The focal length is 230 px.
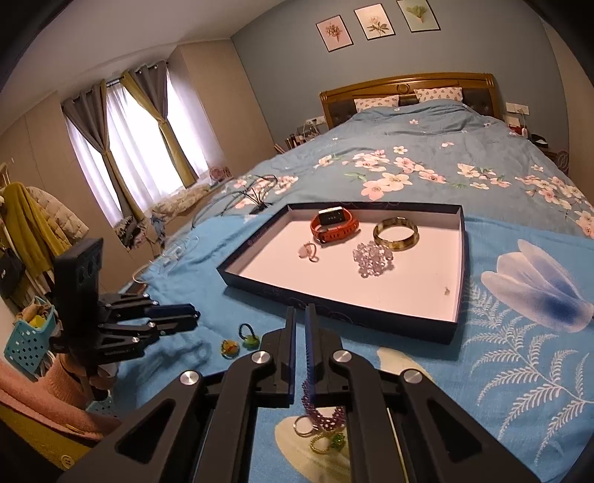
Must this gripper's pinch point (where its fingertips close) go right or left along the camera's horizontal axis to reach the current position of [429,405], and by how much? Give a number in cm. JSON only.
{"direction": "right", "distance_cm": 4.4}

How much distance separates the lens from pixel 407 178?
0.55 metres

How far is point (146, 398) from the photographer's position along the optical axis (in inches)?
7.49

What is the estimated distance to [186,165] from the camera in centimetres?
227.3

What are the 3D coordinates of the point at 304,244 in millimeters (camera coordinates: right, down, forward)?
(9, -18, 314)

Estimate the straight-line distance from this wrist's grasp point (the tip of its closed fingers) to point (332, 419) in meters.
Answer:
0.09

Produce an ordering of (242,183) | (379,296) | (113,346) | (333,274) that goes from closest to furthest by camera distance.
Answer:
(113,346) < (379,296) < (333,274) < (242,183)

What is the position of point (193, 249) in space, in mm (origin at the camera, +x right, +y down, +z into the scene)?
(-238, -19, 479)

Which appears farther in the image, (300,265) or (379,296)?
(300,265)

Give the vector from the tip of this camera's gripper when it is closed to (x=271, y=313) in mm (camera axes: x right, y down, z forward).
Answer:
(-32, 27, 125)

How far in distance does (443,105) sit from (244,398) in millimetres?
2006

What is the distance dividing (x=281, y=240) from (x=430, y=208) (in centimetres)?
23.8

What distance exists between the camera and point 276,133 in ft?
8.93

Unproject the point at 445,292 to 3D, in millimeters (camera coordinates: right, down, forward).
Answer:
(145, 35, 190)

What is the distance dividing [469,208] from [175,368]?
587mm

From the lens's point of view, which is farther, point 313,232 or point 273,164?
point 273,164

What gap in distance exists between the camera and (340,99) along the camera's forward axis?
6.238 feet

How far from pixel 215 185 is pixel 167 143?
0.80 m

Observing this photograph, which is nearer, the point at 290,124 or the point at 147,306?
the point at 147,306

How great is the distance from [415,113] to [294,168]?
1.16 m

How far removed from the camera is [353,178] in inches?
23.62

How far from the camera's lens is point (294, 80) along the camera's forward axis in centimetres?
206.0

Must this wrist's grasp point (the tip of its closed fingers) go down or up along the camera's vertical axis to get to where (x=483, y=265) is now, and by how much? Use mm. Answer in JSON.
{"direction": "up", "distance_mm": 27}

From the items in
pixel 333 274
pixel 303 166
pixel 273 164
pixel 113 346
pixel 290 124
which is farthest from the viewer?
pixel 290 124

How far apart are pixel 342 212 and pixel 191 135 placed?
2766mm

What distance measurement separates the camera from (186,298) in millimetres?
333

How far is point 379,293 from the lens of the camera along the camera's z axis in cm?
22.3
